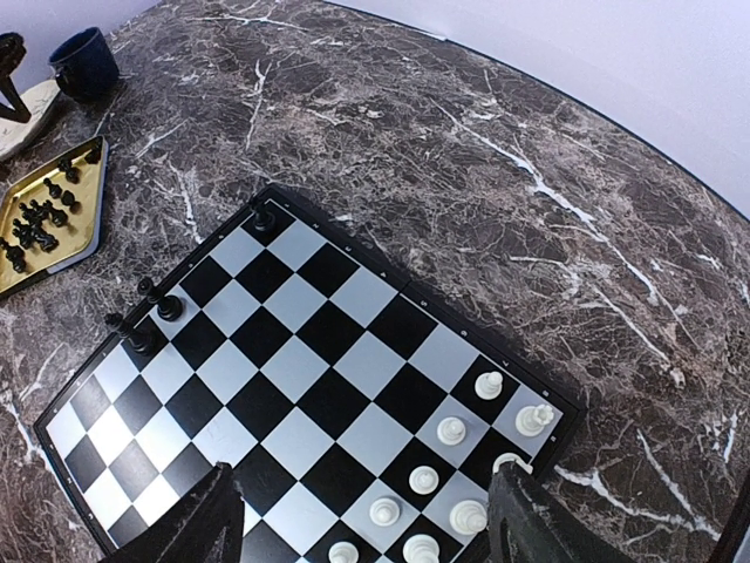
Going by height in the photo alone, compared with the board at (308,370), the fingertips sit lower.
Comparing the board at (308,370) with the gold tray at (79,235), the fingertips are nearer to the board.
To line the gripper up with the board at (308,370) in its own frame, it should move 3.4 cm to the left and 6.2 cm down.
